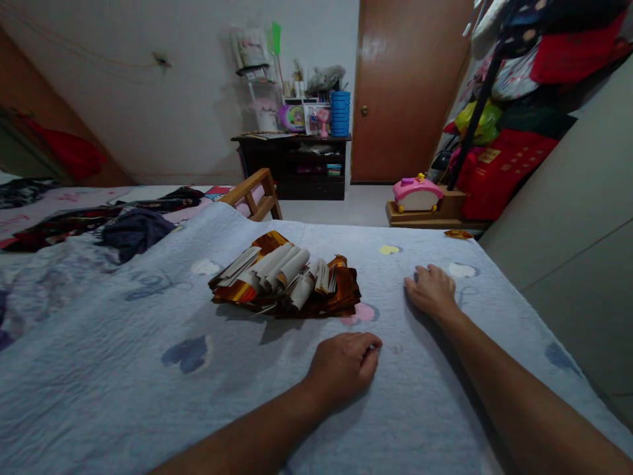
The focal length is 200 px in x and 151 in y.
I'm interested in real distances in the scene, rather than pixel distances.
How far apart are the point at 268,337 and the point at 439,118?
2.574 metres

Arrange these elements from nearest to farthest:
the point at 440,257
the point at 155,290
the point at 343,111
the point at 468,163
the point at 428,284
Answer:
the point at 428,284 → the point at 155,290 → the point at 440,257 → the point at 468,163 → the point at 343,111

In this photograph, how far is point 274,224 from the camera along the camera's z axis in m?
0.696

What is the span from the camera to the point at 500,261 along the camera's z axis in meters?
0.909

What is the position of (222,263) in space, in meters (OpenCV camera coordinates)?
(-0.246, 0.090, 0.568)

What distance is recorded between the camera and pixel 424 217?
1085mm

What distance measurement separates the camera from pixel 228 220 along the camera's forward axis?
0.658 meters

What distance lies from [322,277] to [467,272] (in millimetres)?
361

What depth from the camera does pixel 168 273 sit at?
0.453 m

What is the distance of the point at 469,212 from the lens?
3.173 feet

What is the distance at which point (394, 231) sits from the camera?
613 millimetres

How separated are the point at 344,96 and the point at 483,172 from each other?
114.0 centimetres

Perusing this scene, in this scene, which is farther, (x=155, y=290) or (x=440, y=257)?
(x=440, y=257)

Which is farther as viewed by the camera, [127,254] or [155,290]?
[127,254]

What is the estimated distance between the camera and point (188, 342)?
371 millimetres

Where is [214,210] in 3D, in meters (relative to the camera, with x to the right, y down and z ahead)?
(-0.300, -0.107, 0.635)

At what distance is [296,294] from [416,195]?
96.5 centimetres

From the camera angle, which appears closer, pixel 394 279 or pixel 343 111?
pixel 394 279

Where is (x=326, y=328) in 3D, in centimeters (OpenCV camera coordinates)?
(1.8, 21.3, 36.3)

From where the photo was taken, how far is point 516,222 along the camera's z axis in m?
0.839

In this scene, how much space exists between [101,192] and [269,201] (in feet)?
3.169

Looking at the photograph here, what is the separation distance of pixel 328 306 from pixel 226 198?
0.619 metres

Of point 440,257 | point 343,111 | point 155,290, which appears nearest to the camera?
point 155,290
